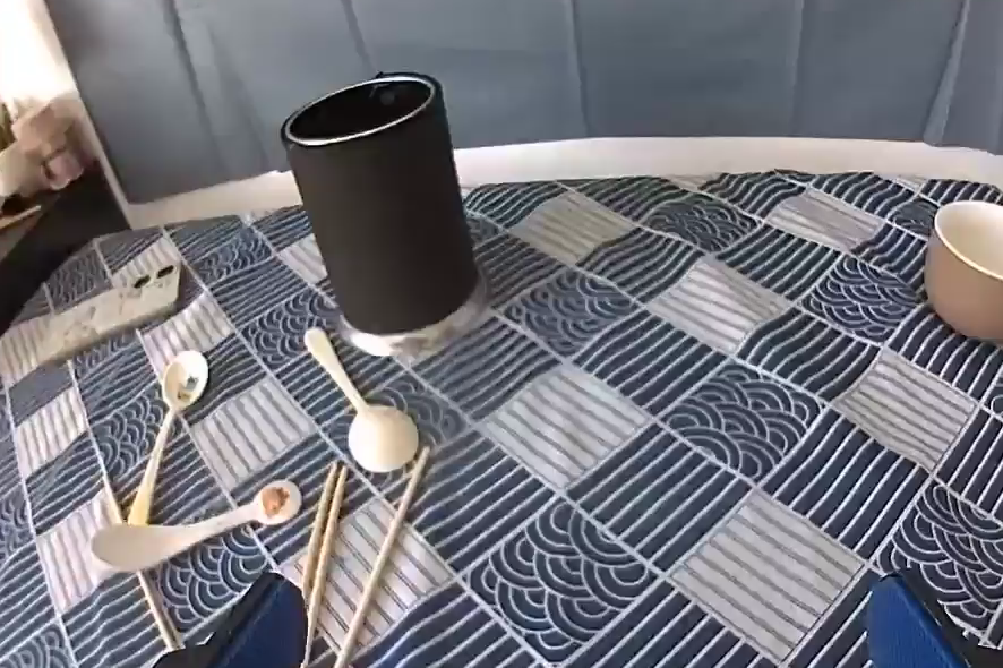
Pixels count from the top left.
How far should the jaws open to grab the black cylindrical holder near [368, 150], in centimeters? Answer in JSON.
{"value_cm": 9.7}
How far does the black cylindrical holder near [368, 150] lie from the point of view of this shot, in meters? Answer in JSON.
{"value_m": 0.374}
